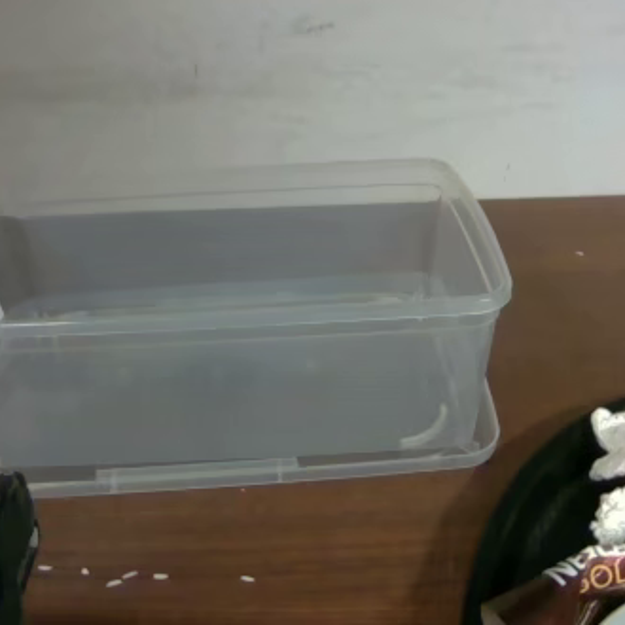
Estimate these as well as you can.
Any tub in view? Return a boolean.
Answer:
True
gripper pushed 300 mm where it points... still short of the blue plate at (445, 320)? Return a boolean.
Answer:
I can't spot any blue plate.
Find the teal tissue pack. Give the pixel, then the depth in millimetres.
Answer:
No teal tissue pack in view, so I can't say.
